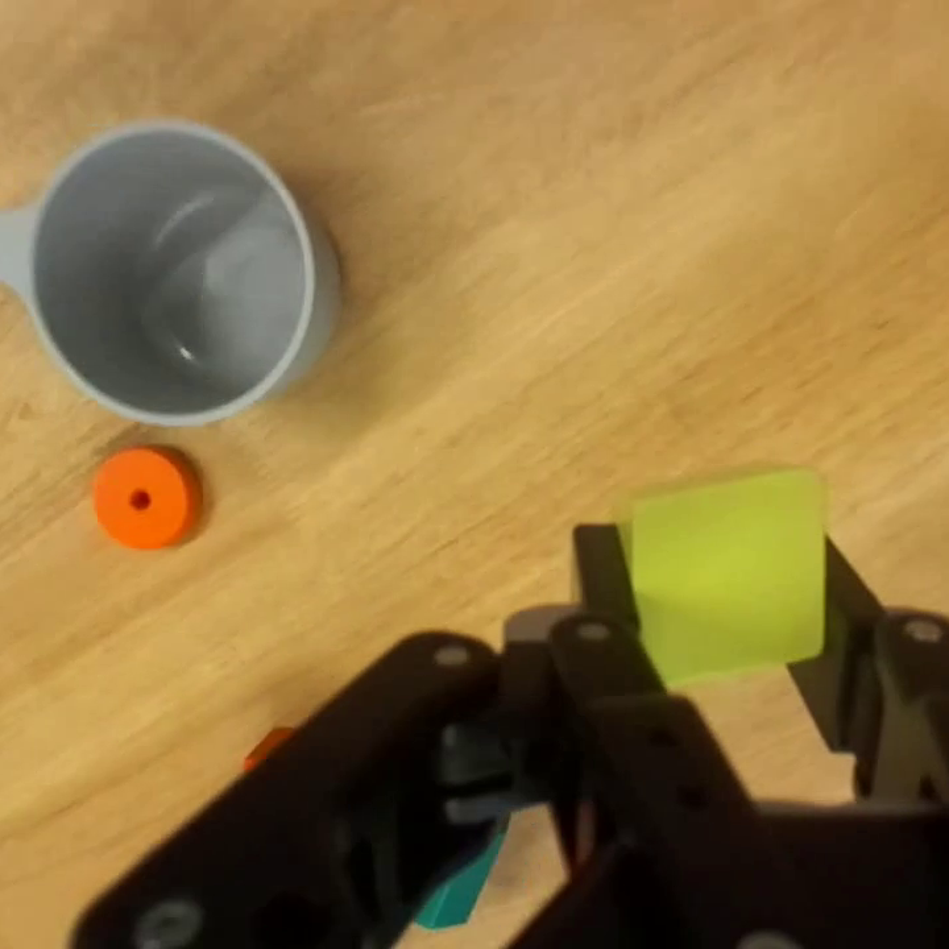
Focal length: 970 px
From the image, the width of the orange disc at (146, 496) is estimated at 1.5 inches.
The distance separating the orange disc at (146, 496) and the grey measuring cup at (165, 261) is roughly 3.3 inches.
